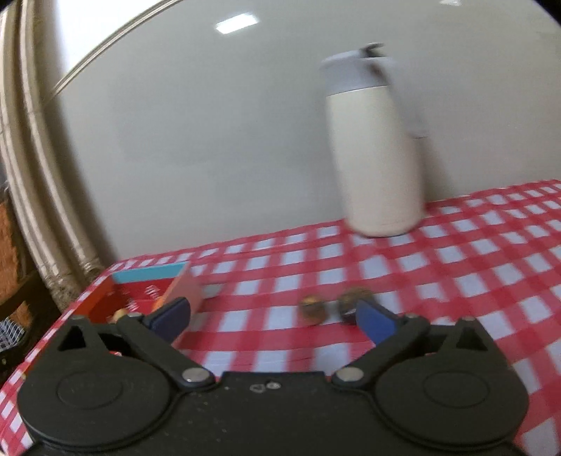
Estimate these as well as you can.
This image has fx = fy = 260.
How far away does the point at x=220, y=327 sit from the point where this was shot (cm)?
28.3 centimetres, roughly.

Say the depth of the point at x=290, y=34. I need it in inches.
Around 14.1 inches.

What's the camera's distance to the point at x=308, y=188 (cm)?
Approximately 48.2 centimetres.

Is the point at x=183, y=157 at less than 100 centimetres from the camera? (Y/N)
Y

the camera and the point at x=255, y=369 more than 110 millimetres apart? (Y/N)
Y

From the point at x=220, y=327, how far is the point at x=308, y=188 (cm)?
Straight line: 30.6 centimetres.

